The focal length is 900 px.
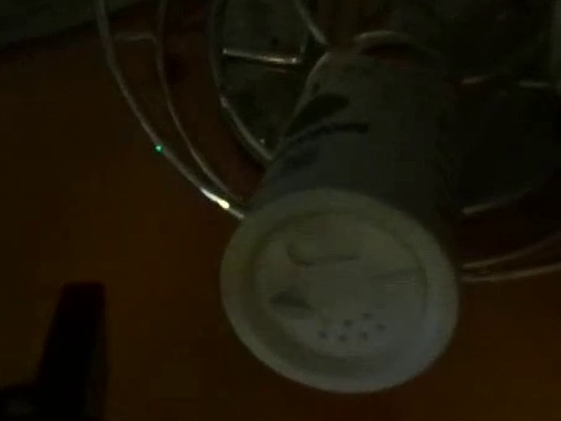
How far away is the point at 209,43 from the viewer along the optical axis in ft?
0.869

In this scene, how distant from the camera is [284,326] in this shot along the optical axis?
0.162m

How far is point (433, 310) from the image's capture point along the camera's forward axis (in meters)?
0.156

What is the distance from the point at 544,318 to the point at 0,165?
15.9cm

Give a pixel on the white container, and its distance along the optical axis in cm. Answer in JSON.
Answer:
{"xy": [340, 289], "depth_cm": 15.9}

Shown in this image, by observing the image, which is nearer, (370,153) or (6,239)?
(370,153)

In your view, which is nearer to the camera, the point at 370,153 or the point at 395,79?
the point at 370,153

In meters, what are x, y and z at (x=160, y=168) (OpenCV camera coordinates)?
(-0.035, -0.012, 0.262)

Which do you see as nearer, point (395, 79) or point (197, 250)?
point (395, 79)

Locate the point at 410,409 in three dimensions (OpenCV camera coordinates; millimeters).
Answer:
(33, 51, 239)

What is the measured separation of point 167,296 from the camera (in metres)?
0.248

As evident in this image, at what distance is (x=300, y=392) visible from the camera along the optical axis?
24.0cm

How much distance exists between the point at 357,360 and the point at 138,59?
14.7 centimetres

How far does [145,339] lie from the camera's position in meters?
0.243

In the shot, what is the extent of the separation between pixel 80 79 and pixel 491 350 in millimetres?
142

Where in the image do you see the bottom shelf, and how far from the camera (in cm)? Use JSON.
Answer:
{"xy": [117, 79], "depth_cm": 27.2}

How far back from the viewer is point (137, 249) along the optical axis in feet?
0.829

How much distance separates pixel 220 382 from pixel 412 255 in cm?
10.2

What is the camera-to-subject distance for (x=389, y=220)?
0.152 meters
